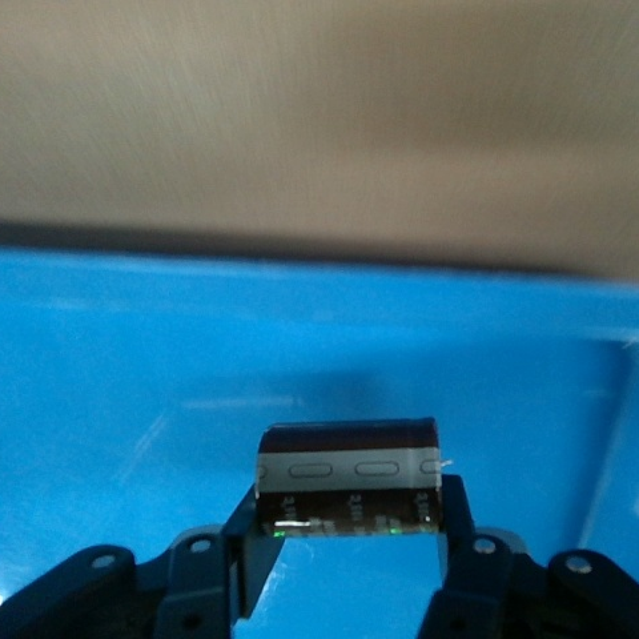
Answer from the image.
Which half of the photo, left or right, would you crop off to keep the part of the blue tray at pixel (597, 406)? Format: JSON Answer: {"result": "left"}
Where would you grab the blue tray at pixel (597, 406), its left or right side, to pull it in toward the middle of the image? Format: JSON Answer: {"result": "left"}
